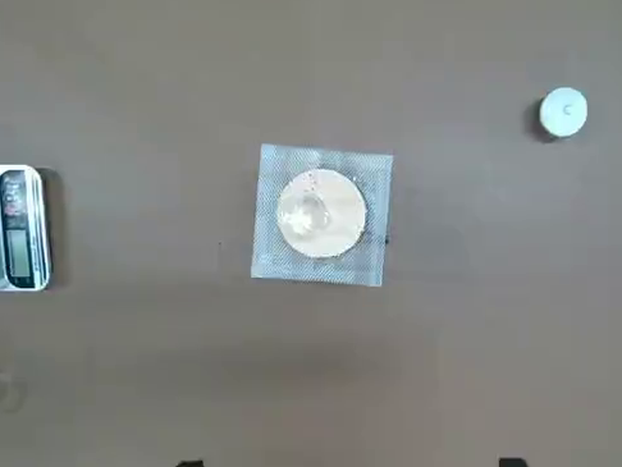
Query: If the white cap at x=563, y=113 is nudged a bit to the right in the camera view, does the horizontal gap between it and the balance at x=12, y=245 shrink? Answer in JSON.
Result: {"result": "no"}
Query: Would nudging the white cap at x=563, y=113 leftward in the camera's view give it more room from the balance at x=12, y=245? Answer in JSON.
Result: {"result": "no"}
